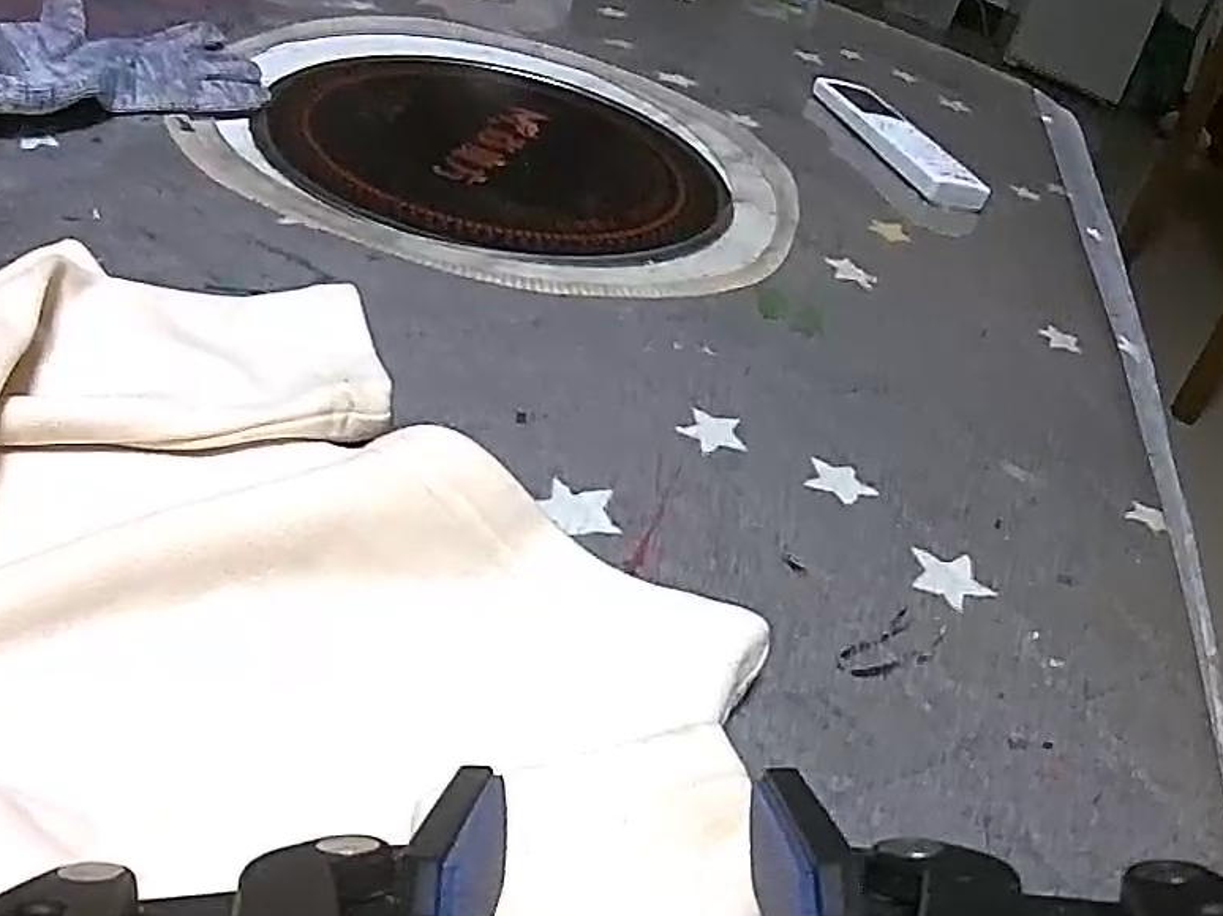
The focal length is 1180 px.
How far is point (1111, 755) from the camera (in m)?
0.327
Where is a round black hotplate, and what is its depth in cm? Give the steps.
Location: (444, 147)
Endpoints: (260, 116), (728, 201)
Size in the image = sqrt((728 - 260)**2 + (201 - 116)**2) = 476 px
Actual size ~ 23.2 cm
Distance from the camera = focal length * actual size / size in the image = 1180 * 23.2 / 476 = 57.5 cm
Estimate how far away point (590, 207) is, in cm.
52.5
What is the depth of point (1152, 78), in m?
4.123
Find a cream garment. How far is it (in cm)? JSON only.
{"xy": [22, 575], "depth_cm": 25.9}
